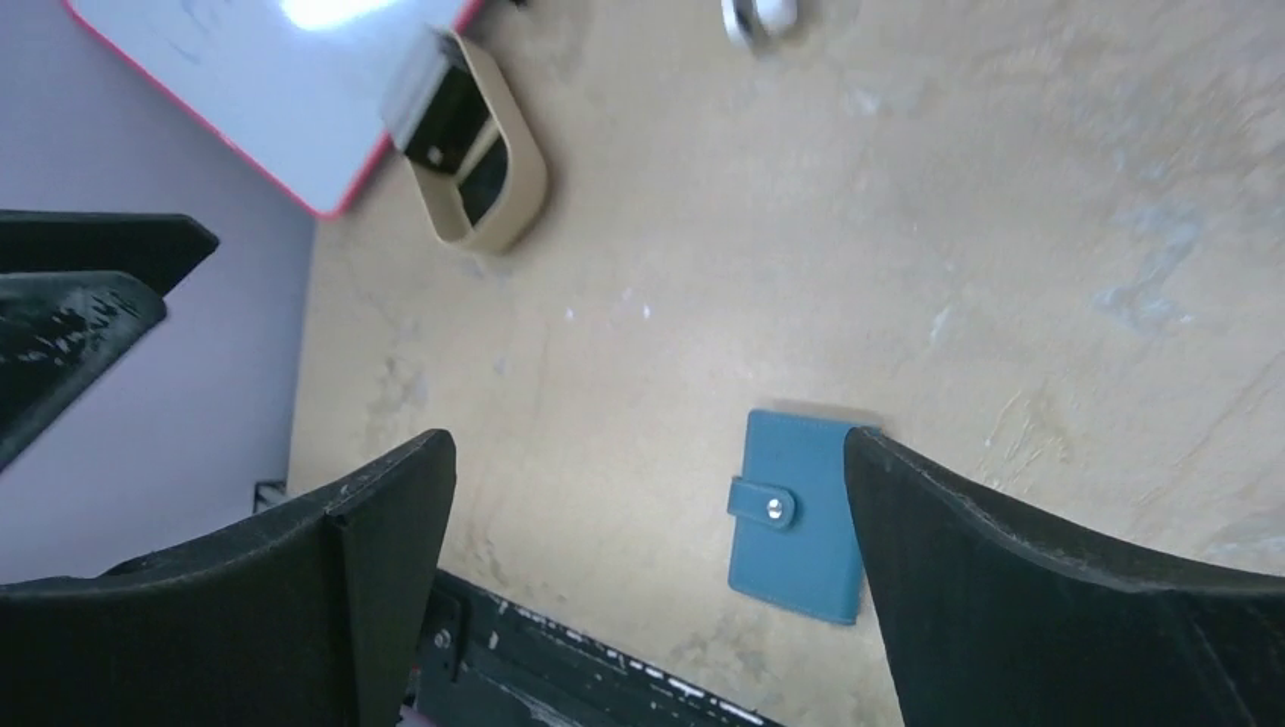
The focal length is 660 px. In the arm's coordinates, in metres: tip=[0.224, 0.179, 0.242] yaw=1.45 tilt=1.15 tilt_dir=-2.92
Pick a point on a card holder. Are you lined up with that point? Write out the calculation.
Card holder: at (796, 556)
Spot straight below the gripper: (925, 452)
Error right in the image ≈ -0.066 m
Error up in the image ≈ -0.054 m
Image right, in the arm's axes = (cos(yaw), sin(yaw)) = (cos(1.45), sin(1.45)) = (0.121, 0.993)
Image up, in the arm's axes = (-sin(yaw), cos(yaw)) = (-0.993, 0.121)
Move = error right · image right + error up · image up = -0.066 · (0.121, 0.993) + (-0.054) · (-0.993, 0.121) = (0.046, -0.072) m
Target = tip + move = (0.224, 0.179) + (0.046, -0.072) = (0.270, 0.107) m
Distance to move = √(0.046² + (-0.072)²) = 0.085 m
Lined up (within 0.02 m)? 0.085 ≥ 0.02, so no
